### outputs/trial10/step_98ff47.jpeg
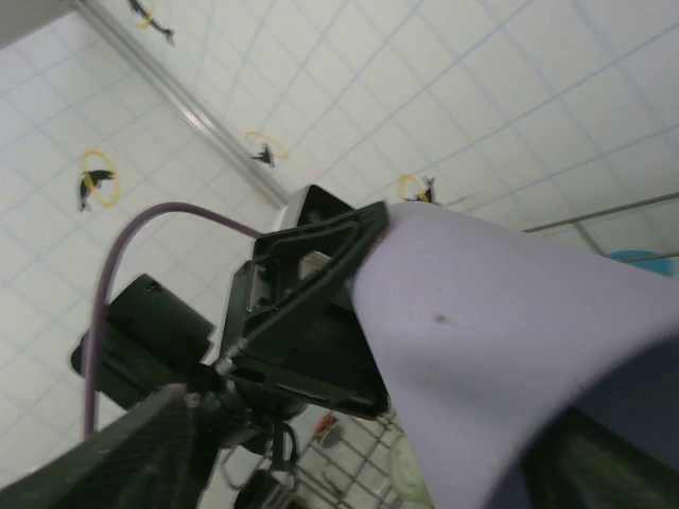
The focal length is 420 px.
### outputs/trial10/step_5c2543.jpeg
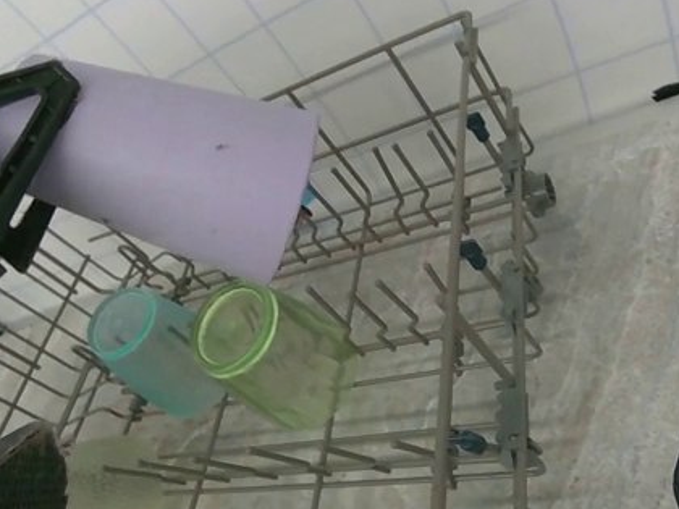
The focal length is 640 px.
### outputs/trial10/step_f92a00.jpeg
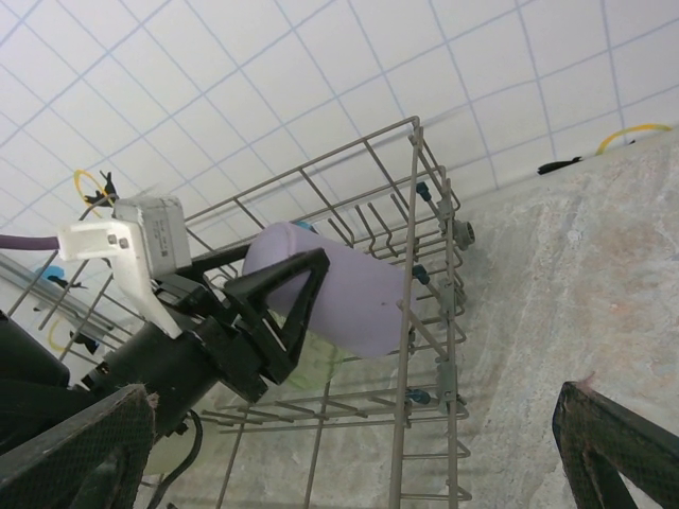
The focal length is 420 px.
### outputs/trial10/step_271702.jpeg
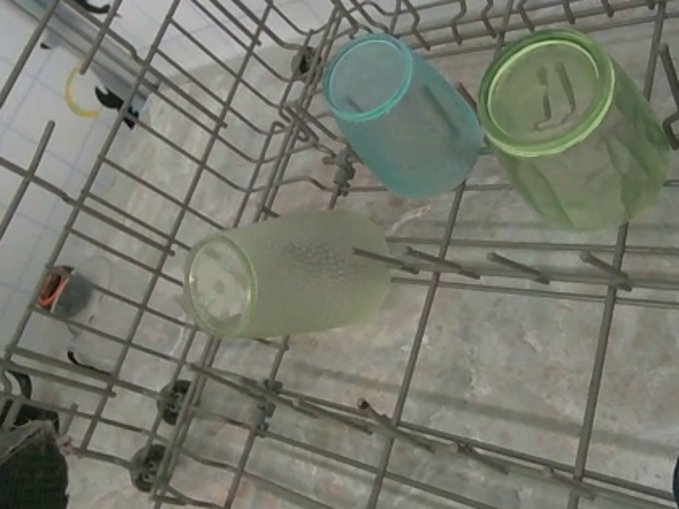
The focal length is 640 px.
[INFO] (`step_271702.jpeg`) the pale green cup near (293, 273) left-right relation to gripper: left
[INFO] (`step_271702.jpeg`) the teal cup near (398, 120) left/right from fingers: 1.8 centimeters to the right
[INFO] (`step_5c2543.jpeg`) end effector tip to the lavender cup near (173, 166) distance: 19.2 centimeters
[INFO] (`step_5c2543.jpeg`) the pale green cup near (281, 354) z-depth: 38.1 centimeters
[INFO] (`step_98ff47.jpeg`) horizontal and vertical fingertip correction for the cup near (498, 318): 3.1 centimeters to the right / 2.1 centimeters up
